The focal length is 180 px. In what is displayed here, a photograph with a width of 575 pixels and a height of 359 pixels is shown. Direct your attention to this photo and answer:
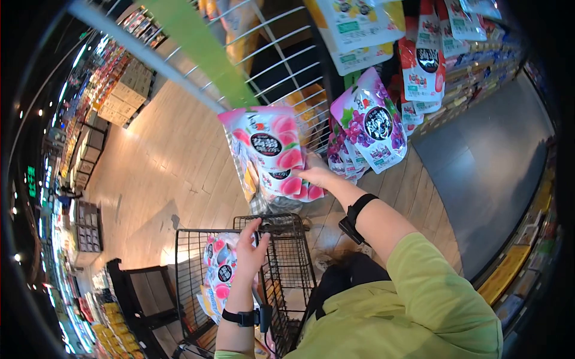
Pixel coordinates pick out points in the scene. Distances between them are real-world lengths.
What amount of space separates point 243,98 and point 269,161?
165 mm

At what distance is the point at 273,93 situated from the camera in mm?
313

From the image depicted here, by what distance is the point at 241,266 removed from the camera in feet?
1.181

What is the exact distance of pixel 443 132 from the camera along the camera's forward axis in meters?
1.175

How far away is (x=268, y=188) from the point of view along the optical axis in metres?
0.534

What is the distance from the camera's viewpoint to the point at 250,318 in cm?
31.3

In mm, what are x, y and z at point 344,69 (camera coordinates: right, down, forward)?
(74, -152, 206)

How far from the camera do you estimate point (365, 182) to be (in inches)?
53.17

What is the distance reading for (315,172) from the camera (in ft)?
1.372

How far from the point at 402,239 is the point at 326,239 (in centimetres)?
119.9

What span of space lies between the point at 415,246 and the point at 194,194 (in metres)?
2.061

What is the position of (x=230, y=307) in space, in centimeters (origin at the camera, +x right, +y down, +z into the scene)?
(-12.7, 26.7, 31.4)

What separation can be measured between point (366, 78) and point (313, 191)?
15.94 inches

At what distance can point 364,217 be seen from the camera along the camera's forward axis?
0.322 meters

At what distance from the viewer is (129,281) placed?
44.03 inches

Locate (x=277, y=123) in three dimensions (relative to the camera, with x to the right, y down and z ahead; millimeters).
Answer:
(-21, -99, 299)
